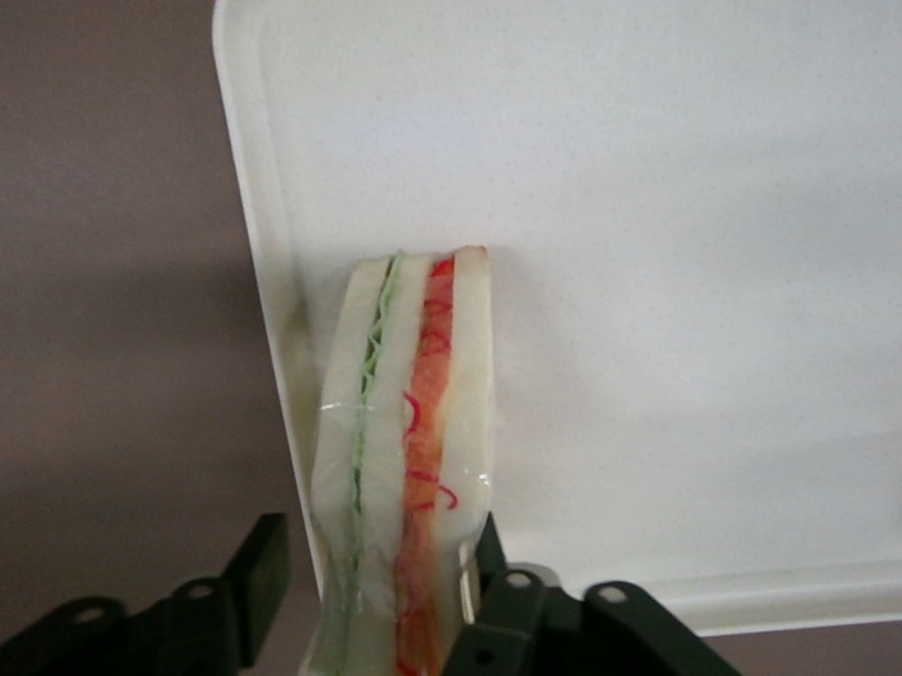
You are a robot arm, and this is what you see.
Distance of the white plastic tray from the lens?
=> 0.192m
